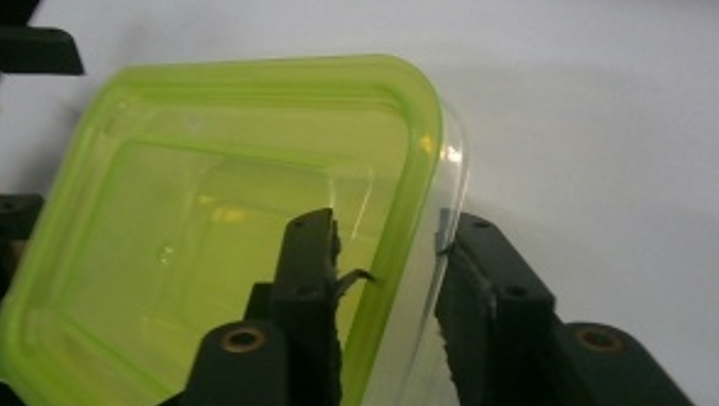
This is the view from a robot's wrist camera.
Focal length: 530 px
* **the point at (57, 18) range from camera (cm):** 38
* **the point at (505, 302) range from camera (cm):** 7
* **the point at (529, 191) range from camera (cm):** 14
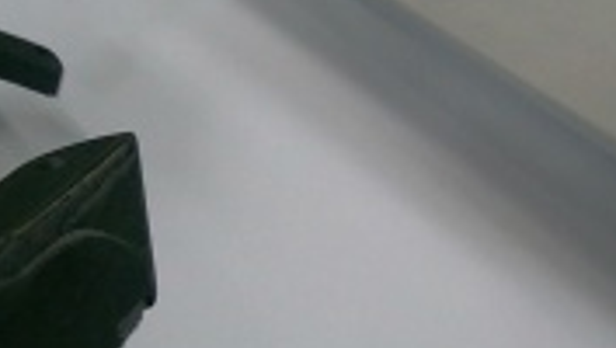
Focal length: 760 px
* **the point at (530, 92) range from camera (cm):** 28
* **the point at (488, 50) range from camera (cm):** 29
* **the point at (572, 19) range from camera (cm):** 29
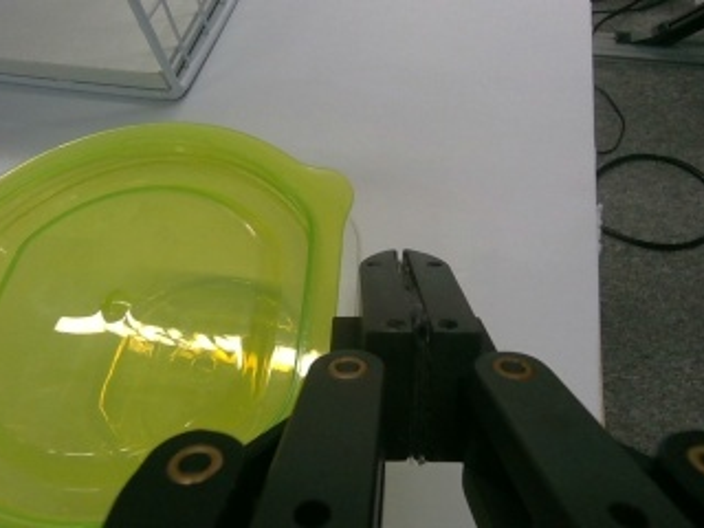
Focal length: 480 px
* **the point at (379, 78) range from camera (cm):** 22
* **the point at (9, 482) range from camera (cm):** 12
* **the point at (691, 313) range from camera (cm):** 78
